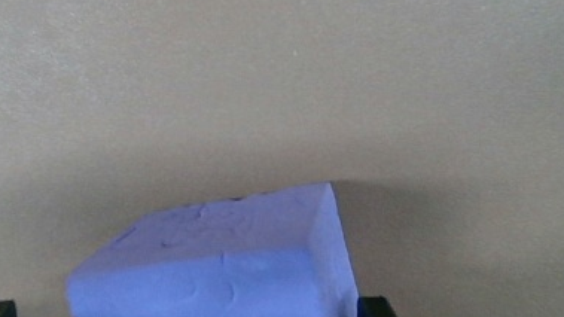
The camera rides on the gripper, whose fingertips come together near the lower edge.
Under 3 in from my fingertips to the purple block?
Yes
